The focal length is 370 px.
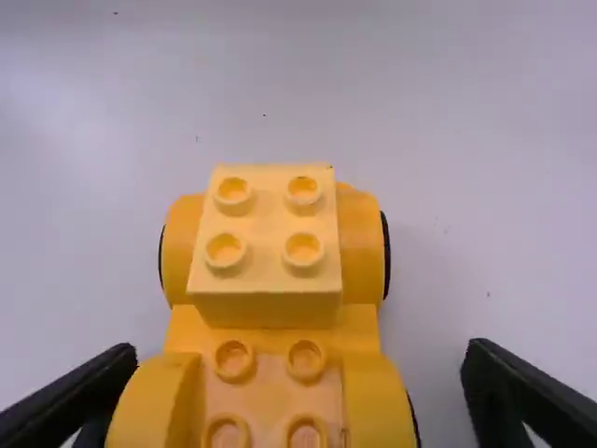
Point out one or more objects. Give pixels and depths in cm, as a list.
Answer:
- block [266,266]: 7.5 cm

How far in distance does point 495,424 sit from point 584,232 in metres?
0.080

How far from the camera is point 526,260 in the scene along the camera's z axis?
0.387ft

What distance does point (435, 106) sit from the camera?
0.544ft

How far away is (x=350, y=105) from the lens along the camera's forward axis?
0.169 m

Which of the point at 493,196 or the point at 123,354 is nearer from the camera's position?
the point at 123,354

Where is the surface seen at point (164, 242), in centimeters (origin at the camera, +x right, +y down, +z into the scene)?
(-3.3, 0.3, 8.8)

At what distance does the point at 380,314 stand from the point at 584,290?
6.4cm

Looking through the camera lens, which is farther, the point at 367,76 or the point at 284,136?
the point at 367,76

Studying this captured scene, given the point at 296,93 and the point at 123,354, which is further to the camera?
the point at 296,93

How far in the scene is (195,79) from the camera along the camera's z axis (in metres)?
0.186

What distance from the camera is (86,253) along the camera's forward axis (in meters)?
0.126

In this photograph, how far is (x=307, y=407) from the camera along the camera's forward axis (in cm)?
7.3

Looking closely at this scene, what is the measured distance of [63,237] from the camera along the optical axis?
0.130 meters

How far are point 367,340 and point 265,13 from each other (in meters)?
0.218

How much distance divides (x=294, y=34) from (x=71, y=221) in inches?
6.14

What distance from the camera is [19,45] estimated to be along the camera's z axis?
214 millimetres

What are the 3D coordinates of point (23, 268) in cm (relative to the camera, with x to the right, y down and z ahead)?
(-9.4, 1.4, 12.3)
